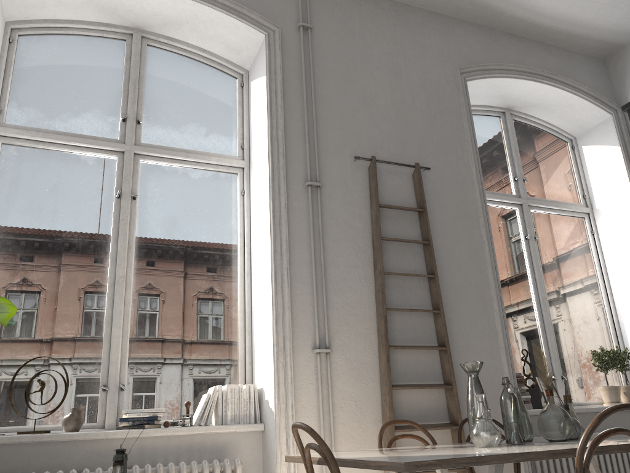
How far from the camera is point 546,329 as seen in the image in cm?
489

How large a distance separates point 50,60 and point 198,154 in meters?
1.24

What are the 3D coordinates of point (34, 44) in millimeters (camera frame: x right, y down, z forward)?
(-2035, -1423, 3953)

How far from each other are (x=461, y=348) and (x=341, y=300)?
0.98 metres

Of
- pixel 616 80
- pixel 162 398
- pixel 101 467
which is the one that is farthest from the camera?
pixel 616 80

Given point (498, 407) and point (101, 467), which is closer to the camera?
point (101, 467)

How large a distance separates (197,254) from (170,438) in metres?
1.27

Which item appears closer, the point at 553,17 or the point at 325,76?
the point at 325,76

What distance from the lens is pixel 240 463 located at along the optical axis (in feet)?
10.4

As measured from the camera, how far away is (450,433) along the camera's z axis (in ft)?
12.0

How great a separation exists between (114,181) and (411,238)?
2180mm

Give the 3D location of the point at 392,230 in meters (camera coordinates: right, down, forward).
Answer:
(0.57, -0.08, 4.01)

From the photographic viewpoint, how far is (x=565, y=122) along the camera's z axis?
5.77m

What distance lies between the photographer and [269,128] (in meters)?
3.87

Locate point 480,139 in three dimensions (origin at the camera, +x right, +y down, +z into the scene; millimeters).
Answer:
(1643, -1007, 5405)

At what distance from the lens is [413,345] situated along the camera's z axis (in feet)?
12.2

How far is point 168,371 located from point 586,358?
12.3 ft

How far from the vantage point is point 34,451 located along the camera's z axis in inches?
116

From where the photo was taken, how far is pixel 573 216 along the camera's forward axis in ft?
18.3

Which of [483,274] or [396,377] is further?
[483,274]

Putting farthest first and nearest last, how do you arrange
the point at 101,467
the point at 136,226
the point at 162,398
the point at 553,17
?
1. the point at 553,17
2. the point at 136,226
3. the point at 162,398
4. the point at 101,467

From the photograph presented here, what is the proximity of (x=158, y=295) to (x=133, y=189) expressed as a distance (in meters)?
0.78

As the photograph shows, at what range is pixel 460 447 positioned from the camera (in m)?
2.45
